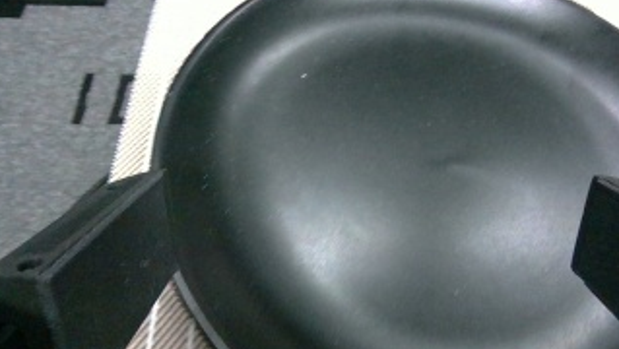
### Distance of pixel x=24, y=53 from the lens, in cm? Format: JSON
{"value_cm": 102.6}

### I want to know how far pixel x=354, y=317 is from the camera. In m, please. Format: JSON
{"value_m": 0.134}

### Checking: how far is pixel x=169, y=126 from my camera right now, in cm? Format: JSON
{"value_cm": 14.9}

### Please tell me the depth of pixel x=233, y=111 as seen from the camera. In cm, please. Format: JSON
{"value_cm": 16.9}

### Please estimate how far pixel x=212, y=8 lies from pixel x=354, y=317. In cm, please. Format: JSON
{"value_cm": 17.0}

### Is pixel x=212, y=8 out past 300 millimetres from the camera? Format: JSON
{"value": false}

